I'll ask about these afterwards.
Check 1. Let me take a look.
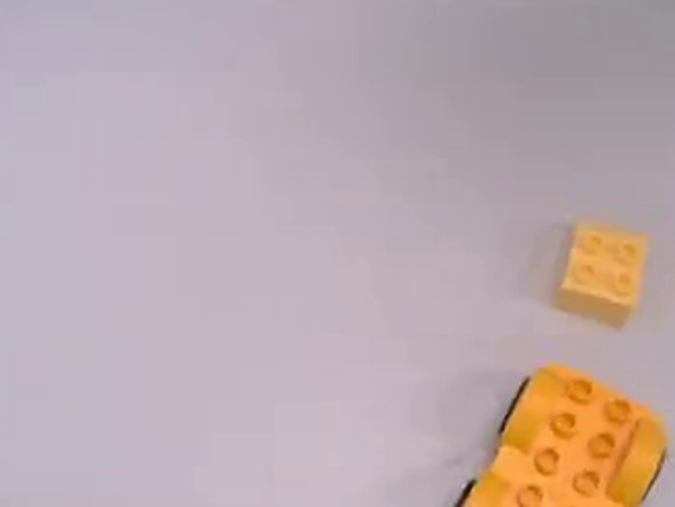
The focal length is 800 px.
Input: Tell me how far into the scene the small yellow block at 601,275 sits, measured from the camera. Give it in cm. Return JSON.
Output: {"estimate_cm": 33.2}
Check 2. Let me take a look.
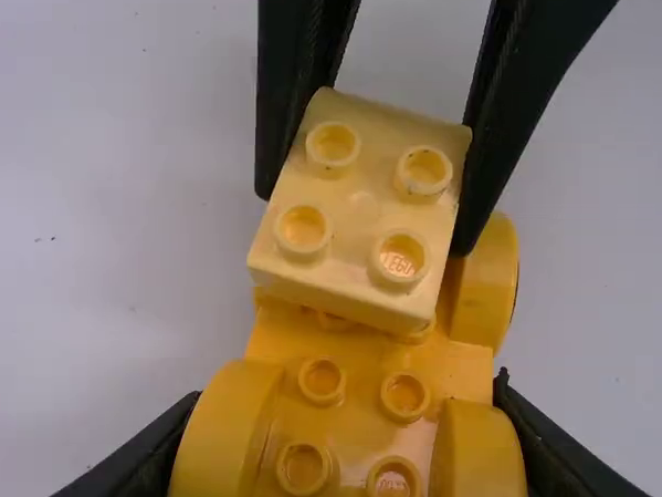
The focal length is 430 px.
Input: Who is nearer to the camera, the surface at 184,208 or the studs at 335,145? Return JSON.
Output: {"estimate": "studs at 335,145"}
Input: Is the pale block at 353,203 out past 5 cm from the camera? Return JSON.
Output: {"estimate": true}
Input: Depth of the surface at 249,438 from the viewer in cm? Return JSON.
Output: {"estimate_cm": 7.0}
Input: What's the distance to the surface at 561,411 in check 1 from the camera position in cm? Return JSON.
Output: {"estimate_cm": 29.7}
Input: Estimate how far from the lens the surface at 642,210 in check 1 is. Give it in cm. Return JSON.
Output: {"estimate_cm": 37.6}
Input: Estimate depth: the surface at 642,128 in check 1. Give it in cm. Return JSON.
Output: {"estimate_cm": 40.5}
